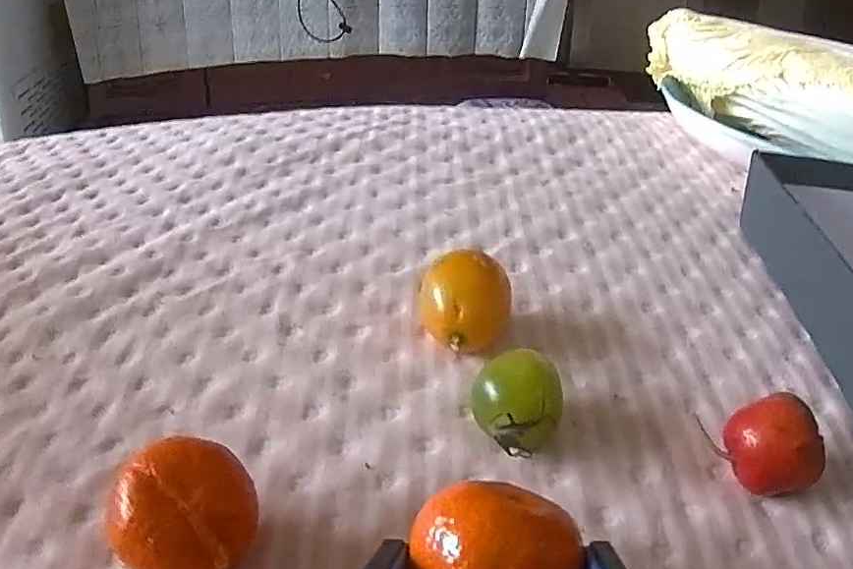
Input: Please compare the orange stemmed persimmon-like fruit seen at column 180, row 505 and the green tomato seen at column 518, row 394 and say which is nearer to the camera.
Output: Between the orange stemmed persimmon-like fruit seen at column 180, row 505 and the green tomato seen at column 518, row 394, the one closer to the camera is the orange stemmed persimmon-like fruit.
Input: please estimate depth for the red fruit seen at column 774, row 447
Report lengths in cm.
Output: In this image, the depth of the red fruit seen at column 774, row 447 is roughly 19.8 cm.
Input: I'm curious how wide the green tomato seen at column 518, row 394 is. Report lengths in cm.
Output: The breadth of the green tomato seen at column 518, row 394 is about 2.9 cm.
